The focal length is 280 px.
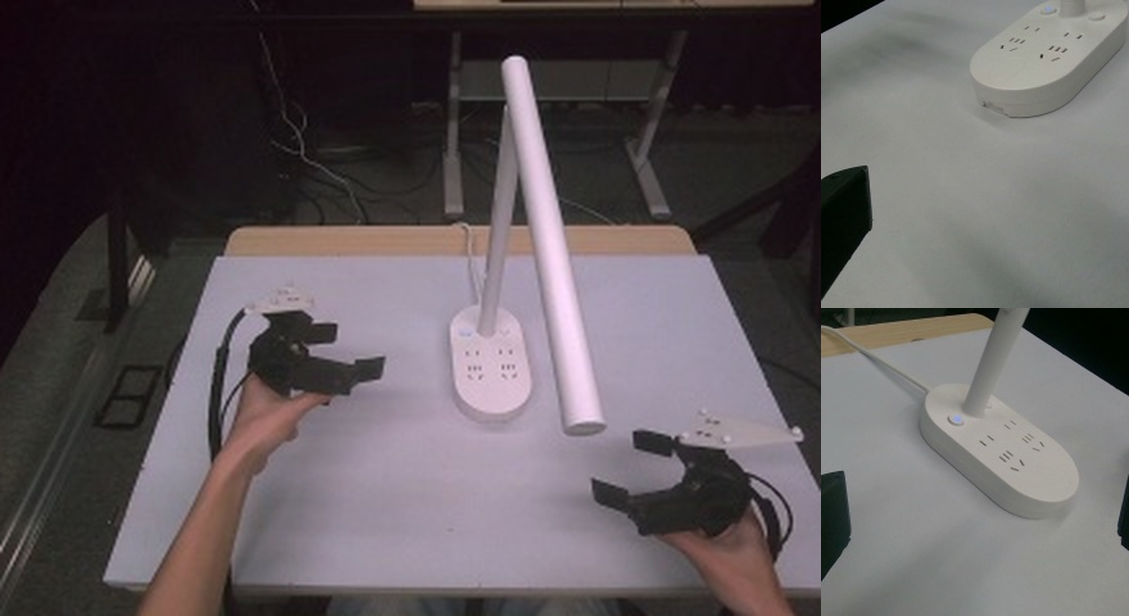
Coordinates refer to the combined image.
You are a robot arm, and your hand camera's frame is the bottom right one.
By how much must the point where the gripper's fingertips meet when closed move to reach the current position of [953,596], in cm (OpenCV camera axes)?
(-1.8, 8.8, 8.1)

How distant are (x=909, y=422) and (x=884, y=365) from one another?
10.5cm

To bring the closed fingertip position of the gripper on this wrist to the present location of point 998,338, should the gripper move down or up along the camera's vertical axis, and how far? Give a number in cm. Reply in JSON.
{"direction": "up", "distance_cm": 10.9}

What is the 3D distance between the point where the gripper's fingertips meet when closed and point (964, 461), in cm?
14.8

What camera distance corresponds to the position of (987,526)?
0.241 m

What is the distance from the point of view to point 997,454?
10.27 inches

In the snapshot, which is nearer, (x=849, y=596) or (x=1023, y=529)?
(x=849, y=596)

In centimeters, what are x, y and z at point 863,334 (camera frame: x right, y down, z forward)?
(-17.5, -20.2, 42.5)

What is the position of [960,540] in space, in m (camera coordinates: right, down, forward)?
(-0.012, 0.064, 0.223)

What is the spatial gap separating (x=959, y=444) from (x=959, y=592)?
0.123 m

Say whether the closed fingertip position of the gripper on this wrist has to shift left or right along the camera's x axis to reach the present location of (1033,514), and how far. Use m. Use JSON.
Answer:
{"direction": "right", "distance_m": 0.049}

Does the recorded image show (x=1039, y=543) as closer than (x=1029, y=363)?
Yes

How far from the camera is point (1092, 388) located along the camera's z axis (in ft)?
1.680

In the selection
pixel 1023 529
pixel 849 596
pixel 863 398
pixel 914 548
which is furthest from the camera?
pixel 863 398

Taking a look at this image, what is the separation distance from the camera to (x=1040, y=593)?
0.713ft

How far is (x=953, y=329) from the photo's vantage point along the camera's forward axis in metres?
0.531

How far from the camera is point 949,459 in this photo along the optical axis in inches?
10.66

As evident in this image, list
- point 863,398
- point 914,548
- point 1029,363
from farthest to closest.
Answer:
point 1029,363
point 863,398
point 914,548

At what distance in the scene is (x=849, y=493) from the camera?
0.714 ft

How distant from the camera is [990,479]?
25.0cm

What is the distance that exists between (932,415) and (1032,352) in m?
0.346

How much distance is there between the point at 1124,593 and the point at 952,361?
1.166ft

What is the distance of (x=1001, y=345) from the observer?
9.26 inches

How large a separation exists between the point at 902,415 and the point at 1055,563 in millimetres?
211

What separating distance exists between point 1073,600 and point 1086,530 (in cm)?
7.5

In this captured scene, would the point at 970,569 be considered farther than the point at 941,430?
No

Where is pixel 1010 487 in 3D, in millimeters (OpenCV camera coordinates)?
(30, 21, 241)
